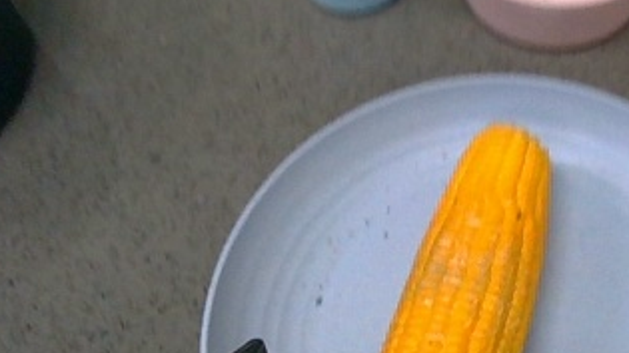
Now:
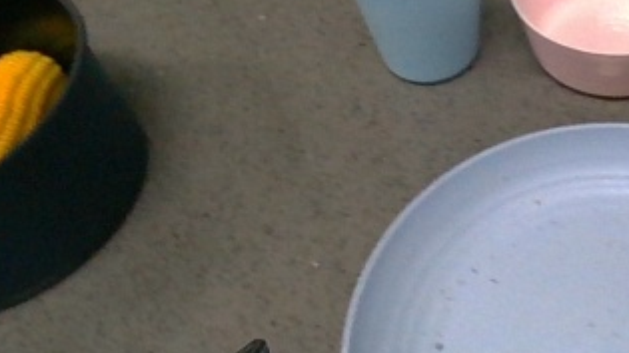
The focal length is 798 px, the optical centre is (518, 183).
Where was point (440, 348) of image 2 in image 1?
[319, 302]
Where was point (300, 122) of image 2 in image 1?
[205, 43]
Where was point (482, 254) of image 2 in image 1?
[377, 205]
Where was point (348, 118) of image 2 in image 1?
[257, 44]
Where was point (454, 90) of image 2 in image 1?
[374, 24]
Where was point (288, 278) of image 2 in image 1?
[169, 212]
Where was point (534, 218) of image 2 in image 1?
[437, 171]
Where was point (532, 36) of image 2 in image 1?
out of view
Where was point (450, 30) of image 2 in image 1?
out of view
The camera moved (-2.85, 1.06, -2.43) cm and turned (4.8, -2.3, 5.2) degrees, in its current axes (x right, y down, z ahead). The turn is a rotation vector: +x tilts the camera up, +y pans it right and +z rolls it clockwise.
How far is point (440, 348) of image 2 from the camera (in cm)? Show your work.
Match in image 1: (319, 302)
Lens distortion: small
With the camera's turn undone = (319, 302) rotated by (-4.8, 2.3, -5.2) degrees = (364, 386)
Parallax in x = 364 - 440 = -76 px
Pixels from centre = 364 - 518 = -154 px
Depth = (focal length × move right - pixels from centre × move ahead) / parallax = (798 × (-2.85) - (-154) × (-2.43)) / (-76) = (-2274.3 - 374.22) / (-76) = -2648.52 / (-76) = 34.8 cm
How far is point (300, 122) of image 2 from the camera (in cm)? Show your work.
Match in image 1: (205, 43)
Lens distortion: small
With the camera's turn undone = (205, 43) rotated by (-4.8, 2.3, -5.2) degrees = (236, 139)
Parallax in x = 236 - 300 = -64 px
Pixels from centre = 236 - 518 = -282 px
Depth = (focal length × move right - pixels from centre × move ahead) / parallax = (798 × (-2.85) - (-282) × (-2.43)) / (-64) = (-2274.3 - 685.26) / (-64) = -2959.56 / (-64) = 46.2 cm
